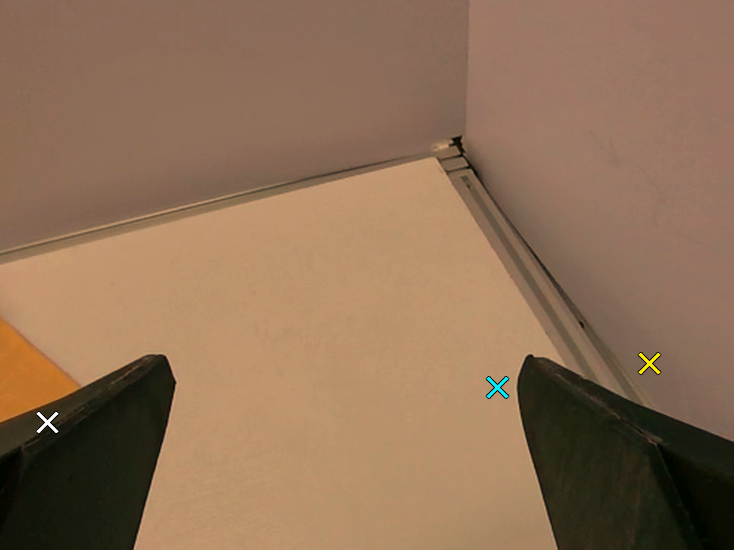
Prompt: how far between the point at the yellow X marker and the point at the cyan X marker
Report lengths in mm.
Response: 133

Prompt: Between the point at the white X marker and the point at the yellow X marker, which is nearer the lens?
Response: point at the white X marker

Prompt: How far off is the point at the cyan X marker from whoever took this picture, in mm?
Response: 533

